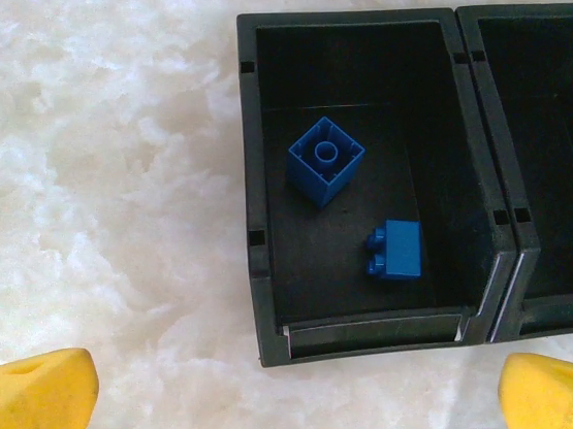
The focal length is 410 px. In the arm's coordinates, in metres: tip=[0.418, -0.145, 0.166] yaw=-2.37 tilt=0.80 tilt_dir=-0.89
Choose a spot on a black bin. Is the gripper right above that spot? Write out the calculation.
Black bin: pixel (552, 65)
Spot straight below the gripper: (275, 369)
Error right in the picture ≈ 0.178 m
Error up in the picture ≈ 0.190 m
Picture right, in the arm's axes = (cos(yaw), sin(yaw)) = (cos(-2.37), sin(-2.37)) = (-0.717, -0.697)
Picture up, in the arm's axes = (-sin(yaw), cos(yaw)) = (0.697, -0.717)
Move = error right × picture right + error up × picture up = 0.178 × (-0.717, -0.697) + 0.190 × (0.697, -0.717) = (0.005, -0.260) m
Target = tip + move = (0.418, -0.145) + (0.005, -0.260) = (0.423, -0.405) m
Length of the move = √(0.005² + (-0.260)²) = 0.260 m
Lined up (within 0.02 m)? 0.260 ≥ 0.02, so no
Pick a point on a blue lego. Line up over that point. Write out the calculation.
Blue lego: pixel (325, 158)
Spot straight below the gripper: (275, 369)
Error right in the picture ≈ 0.027 m
Error up in the picture ≈ 0.119 m
Picture right, in the arm's axes = (cos(yaw), sin(yaw)) = (cos(-2.37), sin(-2.37)) = (-0.717, -0.697)
Picture up, in the arm's axes = (-sin(yaw), cos(yaw)) = (0.697, -0.717)
Move = error right × picture right + error up × picture up = 0.027 × (-0.717, -0.697) + 0.119 × (0.697, -0.717) = (0.064, -0.104) m
Target = tip + move = (0.418, -0.145) + (0.064, -0.104) = (0.482, -0.249) m
Length of the move = √(0.064² + (-0.104)²) = 0.122 m
Lined up before moving (within 0.02 m)? 0.122 ≥ 0.02, so no
